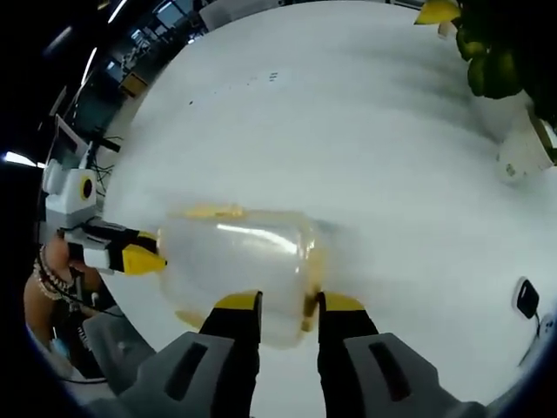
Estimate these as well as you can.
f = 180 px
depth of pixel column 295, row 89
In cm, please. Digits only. 24.0
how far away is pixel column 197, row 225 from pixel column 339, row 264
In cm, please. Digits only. 15.6
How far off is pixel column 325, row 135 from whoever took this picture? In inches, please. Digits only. 8.3
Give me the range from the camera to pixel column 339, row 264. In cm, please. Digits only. 17.9
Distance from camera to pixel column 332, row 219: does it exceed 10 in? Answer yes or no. no
